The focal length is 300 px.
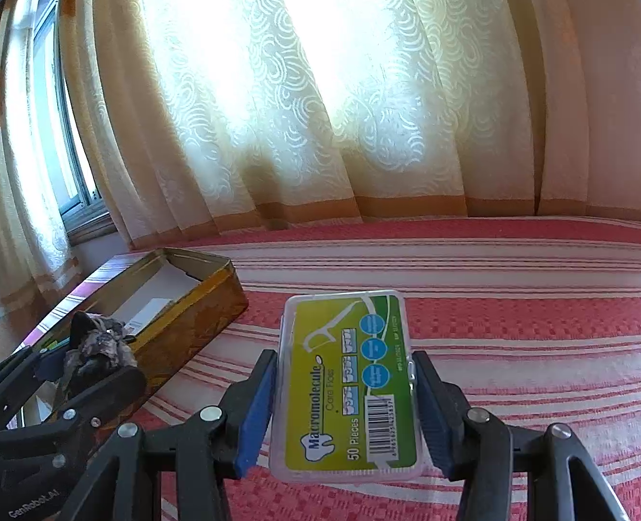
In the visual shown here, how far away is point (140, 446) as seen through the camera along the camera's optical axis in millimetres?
58

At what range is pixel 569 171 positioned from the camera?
0.28m

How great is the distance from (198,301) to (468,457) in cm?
24.1

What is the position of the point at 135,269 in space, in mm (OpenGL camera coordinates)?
(-265, -8, -363)

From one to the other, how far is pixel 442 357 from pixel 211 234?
0.46 meters

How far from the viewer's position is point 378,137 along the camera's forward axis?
1.165 feet

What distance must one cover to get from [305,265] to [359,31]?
11.83 inches

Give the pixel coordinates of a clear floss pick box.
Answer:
(346,382)

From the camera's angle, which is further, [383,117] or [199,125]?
[199,125]

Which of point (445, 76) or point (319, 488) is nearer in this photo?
point (319, 488)

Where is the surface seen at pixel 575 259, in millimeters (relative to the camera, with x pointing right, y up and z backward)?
(278, 7, -235)

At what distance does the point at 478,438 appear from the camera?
0.06 metres

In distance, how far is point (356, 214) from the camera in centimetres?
42.4

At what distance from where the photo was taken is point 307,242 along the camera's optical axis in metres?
0.41

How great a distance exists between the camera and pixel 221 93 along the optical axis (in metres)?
0.40

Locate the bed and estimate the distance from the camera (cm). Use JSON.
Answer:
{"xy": [532, 334], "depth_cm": 17.6}

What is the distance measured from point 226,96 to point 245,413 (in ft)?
1.53

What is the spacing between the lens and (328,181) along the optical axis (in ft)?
1.32

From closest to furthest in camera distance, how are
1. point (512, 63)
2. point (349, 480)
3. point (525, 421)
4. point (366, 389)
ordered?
point (349, 480)
point (366, 389)
point (525, 421)
point (512, 63)
